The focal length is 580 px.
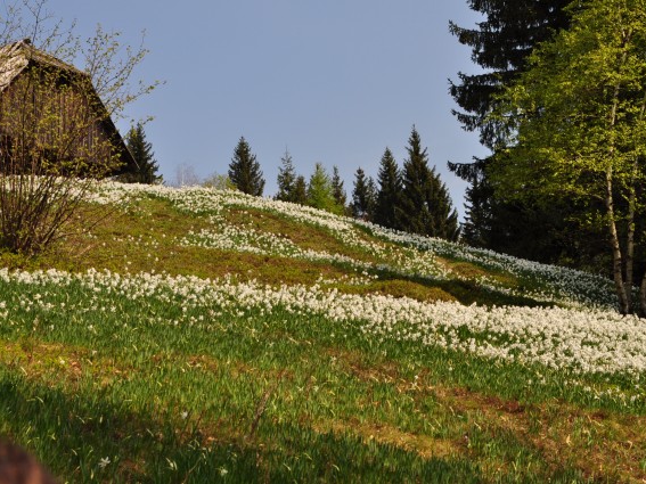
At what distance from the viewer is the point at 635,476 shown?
6.77 meters

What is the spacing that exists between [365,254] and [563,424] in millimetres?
20798

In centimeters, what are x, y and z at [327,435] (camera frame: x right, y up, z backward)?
(5, -194, -580)

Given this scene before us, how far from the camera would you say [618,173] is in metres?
20.9

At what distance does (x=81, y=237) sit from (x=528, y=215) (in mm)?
25110

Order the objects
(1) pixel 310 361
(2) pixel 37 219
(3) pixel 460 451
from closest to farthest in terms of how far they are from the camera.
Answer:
(3) pixel 460 451
(1) pixel 310 361
(2) pixel 37 219

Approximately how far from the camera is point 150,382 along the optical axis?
6.74m

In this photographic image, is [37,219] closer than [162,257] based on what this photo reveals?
Yes

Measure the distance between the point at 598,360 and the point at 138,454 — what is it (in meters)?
10.3

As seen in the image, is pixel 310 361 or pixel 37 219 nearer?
pixel 310 361

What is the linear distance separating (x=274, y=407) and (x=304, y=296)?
355 inches

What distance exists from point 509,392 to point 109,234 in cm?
1876

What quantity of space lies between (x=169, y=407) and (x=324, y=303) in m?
8.80

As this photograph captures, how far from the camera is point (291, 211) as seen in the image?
3505cm

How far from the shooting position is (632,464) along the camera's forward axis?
23.3 ft

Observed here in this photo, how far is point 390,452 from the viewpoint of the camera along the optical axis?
547 centimetres

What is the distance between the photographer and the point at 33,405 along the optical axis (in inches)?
191

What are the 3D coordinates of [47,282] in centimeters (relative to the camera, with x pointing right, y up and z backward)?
(-618, -92, -1304)

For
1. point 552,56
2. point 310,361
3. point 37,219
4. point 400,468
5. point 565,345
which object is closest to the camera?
point 400,468

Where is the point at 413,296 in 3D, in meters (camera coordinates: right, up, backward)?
(2.86, -1.74, -18.39)

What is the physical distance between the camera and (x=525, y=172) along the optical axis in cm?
2215

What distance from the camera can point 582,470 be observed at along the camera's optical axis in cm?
641

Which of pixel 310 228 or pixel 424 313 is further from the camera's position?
pixel 310 228
